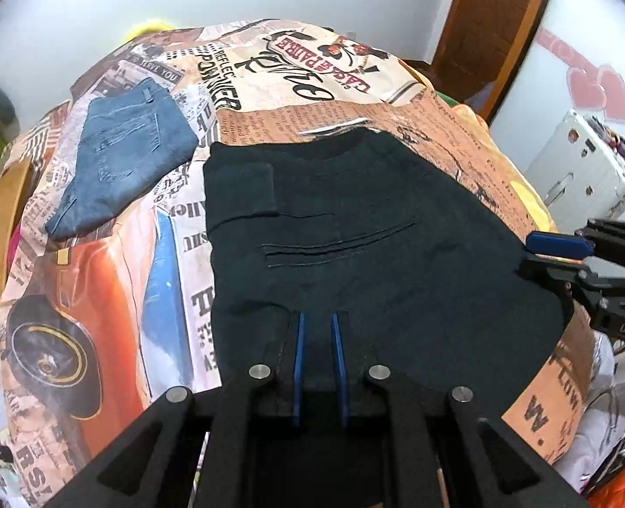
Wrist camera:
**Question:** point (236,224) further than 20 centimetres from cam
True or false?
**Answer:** False.

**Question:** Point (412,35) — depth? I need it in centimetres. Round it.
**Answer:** 153 centimetres.

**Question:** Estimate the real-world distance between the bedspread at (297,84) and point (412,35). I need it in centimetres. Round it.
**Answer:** 207 centimetres.

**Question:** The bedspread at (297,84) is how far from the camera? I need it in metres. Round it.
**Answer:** 0.36 metres.

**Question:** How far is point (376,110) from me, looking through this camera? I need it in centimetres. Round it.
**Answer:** 38 centimetres.

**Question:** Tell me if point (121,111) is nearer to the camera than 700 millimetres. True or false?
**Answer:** True.

